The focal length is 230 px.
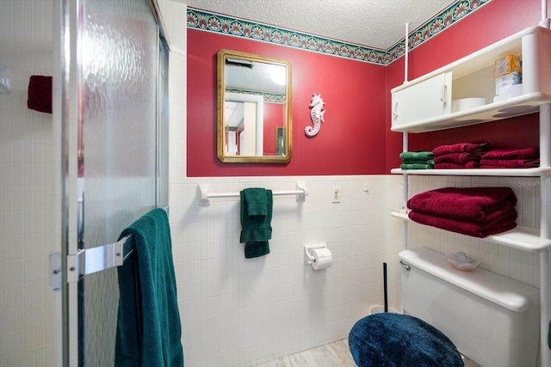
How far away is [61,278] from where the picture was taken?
17.6 inches

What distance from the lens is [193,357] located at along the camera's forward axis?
134 centimetres

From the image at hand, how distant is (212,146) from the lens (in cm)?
136

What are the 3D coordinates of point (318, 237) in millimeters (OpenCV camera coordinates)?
(297, 378, 1574)

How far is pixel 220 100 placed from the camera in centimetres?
133

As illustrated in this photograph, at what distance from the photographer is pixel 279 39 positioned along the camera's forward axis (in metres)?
1.47

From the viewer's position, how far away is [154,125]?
1084 mm

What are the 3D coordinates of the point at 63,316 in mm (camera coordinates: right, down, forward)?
(-424, 267, 452)

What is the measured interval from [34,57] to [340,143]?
1.68m

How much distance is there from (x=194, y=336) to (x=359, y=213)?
135 centimetres

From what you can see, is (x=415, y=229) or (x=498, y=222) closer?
(x=498, y=222)

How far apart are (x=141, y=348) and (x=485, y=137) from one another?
1661 mm

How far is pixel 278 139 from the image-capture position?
4.82 feet

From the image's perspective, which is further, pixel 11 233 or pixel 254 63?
pixel 254 63

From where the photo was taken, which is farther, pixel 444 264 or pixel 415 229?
pixel 415 229

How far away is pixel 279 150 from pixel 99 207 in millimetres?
1056

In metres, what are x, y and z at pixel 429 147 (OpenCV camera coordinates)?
(0.97, -0.23, 1.43)

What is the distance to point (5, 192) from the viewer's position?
3.29 ft

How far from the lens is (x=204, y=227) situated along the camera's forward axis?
4.44 ft

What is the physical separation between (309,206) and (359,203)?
16.3 inches

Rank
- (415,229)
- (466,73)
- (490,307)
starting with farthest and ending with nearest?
(415,229) → (466,73) → (490,307)

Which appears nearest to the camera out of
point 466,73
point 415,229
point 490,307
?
point 490,307

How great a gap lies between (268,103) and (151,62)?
665 mm
